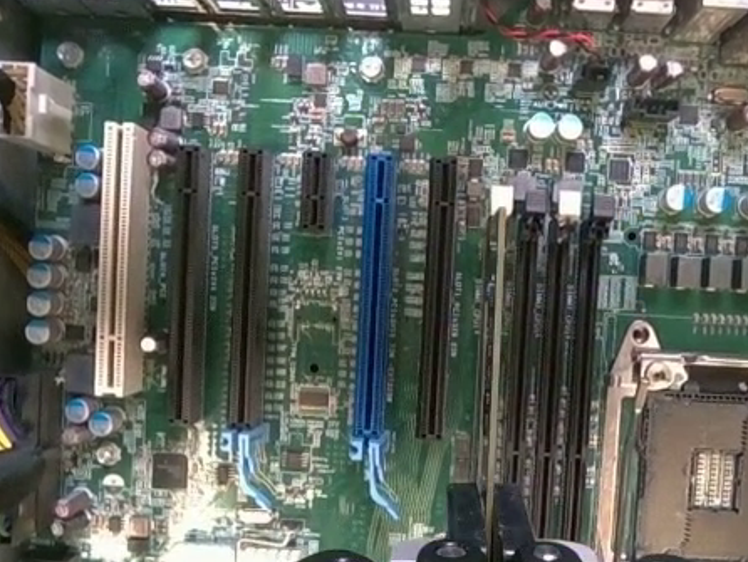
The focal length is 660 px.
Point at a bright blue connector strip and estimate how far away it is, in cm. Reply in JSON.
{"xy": [374, 306], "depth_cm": 20.9}
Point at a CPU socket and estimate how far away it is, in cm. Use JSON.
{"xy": [715, 458], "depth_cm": 21.7}
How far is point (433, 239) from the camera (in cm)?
20.9
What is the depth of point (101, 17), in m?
0.212
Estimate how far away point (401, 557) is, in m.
0.116
